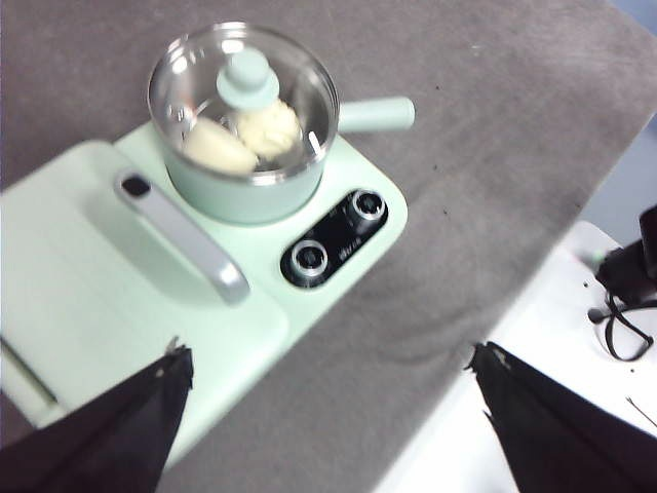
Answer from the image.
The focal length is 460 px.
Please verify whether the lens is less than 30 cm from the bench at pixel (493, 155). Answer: Nope.
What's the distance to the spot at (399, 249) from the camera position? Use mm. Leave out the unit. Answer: 531
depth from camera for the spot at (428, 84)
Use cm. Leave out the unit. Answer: 63.1
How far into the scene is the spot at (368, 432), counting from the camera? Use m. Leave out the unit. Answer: 0.449
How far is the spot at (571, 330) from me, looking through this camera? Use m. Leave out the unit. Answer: 0.523
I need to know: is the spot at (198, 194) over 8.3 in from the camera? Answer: Yep.
